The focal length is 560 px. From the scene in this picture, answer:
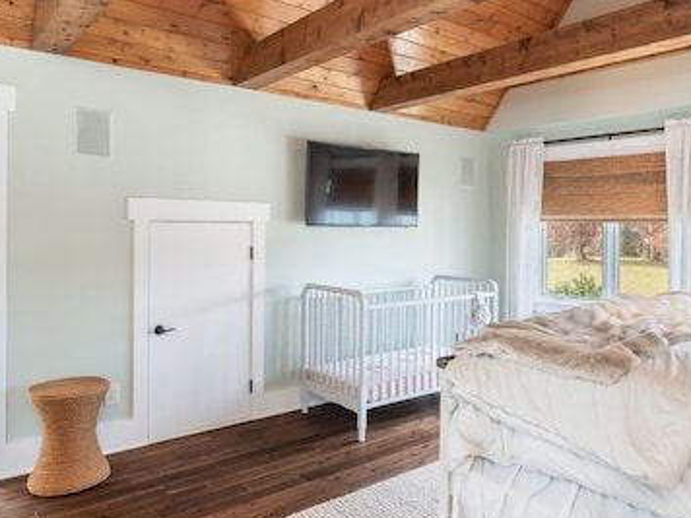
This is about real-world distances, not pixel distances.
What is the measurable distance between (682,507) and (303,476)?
2135 mm

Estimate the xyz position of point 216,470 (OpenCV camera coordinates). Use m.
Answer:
(-0.72, 1.22, 3.45)

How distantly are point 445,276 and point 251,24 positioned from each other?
2768 mm

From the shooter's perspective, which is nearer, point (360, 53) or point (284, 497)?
point (284, 497)

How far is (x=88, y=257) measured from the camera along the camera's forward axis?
3.61 metres

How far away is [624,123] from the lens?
455cm

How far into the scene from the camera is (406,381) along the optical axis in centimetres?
404

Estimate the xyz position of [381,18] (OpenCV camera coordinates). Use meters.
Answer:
(0.19, -1.20, 2.72)

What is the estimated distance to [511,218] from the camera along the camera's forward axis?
536 centimetres

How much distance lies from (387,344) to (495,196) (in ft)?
6.60

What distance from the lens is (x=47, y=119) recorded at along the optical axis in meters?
3.44

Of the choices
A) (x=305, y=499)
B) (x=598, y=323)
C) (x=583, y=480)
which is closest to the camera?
(x=583, y=480)

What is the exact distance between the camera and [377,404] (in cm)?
386

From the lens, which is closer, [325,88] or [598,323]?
[598,323]

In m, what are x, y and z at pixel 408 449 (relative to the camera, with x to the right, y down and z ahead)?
(0.43, 1.21, 3.67)

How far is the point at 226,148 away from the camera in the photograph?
13.3 feet

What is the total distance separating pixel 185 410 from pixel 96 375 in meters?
0.64

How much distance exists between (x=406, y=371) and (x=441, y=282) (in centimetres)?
142

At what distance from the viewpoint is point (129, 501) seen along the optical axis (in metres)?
3.13

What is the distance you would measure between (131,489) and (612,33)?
3766mm

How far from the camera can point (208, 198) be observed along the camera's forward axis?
4.01m

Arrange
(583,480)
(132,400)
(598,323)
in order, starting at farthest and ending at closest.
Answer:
(132,400), (598,323), (583,480)

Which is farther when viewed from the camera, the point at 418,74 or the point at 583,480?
the point at 418,74
